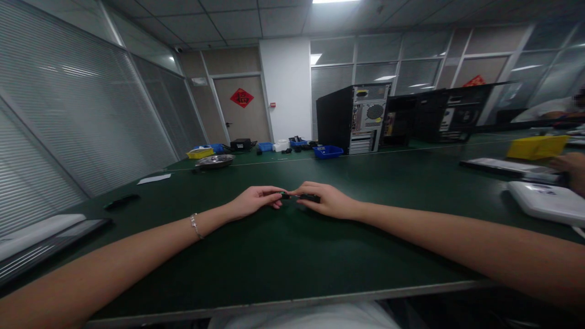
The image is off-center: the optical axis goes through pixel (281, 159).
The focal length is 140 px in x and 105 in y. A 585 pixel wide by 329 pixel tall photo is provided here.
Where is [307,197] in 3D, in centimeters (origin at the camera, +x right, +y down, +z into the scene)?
(5.9, 11.4, 31.8)

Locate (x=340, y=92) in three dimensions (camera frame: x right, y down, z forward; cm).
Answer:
(30.0, -44.1, 71.1)

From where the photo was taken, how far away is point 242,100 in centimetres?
315.9

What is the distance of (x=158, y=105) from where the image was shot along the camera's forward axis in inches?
118.04

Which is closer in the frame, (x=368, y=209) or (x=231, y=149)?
(x=368, y=209)

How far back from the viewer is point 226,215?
0.875 feet

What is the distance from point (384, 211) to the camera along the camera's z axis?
9.26 inches

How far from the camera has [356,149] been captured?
0.764 metres

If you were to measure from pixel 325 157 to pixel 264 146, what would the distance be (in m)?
0.473

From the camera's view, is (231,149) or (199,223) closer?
(199,223)

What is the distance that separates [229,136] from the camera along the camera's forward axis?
3.739 metres

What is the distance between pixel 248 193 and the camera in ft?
1.017

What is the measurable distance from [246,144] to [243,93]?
262.8cm

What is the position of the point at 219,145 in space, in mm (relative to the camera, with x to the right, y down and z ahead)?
(-518, -145, 1194)

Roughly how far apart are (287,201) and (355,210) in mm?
146

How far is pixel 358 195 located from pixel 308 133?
2.968 metres

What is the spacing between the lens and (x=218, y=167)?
2.383 feet

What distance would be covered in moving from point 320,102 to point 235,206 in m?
0.979

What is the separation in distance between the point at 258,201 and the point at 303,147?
73.1 centimetres

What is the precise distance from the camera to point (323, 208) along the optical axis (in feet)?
0.896
